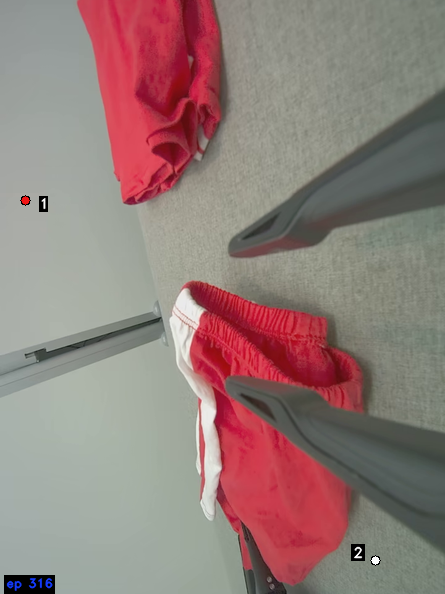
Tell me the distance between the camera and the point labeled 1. Somewhere near 0.516m.
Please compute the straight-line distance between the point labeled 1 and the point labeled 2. About 0.646m apart.
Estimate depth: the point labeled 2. 0.184m from the camera.
